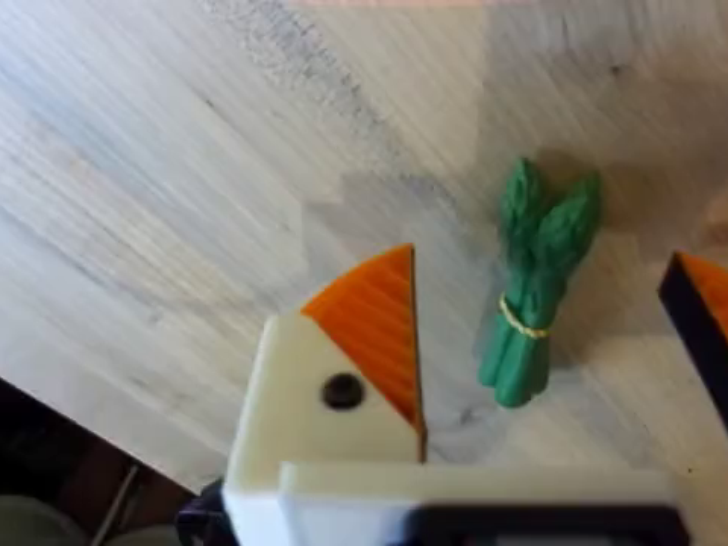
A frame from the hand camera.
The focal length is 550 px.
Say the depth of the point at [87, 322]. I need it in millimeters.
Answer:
about 235 mm
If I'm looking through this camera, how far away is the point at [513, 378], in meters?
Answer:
about 0.199 m
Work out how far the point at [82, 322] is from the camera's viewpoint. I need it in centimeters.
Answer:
about 23.6 cm
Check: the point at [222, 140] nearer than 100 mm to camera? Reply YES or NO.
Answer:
NO
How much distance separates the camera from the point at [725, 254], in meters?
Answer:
about 0.184 m
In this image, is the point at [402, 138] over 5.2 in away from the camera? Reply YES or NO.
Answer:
YES
